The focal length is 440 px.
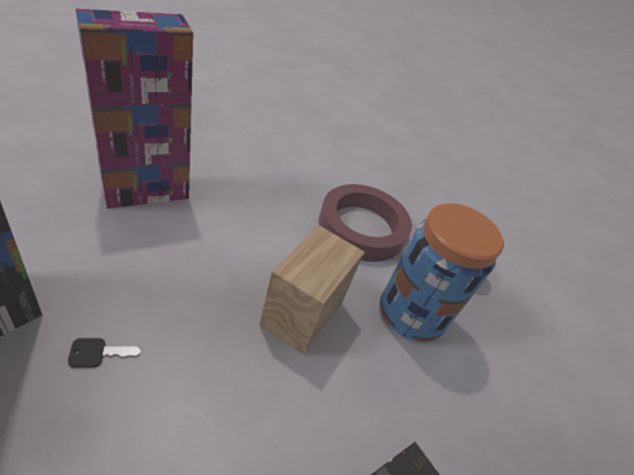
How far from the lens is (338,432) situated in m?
0.353

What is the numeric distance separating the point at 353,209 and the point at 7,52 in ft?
1.818

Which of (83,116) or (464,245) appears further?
(83,116)

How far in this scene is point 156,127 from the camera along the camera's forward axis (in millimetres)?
420

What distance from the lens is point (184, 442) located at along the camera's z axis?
32.2 cm

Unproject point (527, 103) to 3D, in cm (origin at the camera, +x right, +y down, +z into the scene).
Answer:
(43.9, -28.0, 92.8)

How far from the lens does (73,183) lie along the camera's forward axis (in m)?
0.479

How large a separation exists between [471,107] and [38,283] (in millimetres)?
773

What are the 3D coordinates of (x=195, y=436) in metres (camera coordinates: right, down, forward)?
(-0.091, 0.149, 0.327)

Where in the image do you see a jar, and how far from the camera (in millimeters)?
[440, 271], 363 millimeters

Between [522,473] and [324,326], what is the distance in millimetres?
202

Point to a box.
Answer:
(139, 102)

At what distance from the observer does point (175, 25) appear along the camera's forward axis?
374 mm

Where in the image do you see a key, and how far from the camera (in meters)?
(95, 352), 0.350 meters

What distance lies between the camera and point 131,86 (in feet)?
1.254

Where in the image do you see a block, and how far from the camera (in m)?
[309,288], 0.348 m

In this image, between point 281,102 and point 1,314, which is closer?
point 1,314

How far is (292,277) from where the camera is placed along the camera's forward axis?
35.2 cm

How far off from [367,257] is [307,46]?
0.576 m

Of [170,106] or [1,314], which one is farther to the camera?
[170,106]

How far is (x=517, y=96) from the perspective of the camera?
94.4cm
